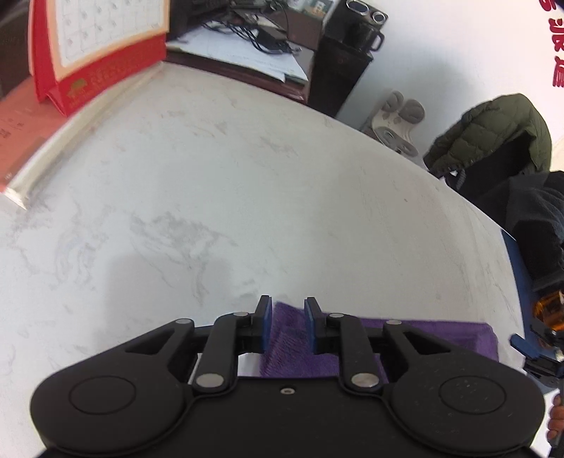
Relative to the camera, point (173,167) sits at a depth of 0.222 m.
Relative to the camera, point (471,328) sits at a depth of 0.256 m.
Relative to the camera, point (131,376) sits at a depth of 0.053 m.
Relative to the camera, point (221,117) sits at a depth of 0.279 m.
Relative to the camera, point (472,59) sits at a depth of 1.101 m.
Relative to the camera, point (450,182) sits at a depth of 0.946 m.
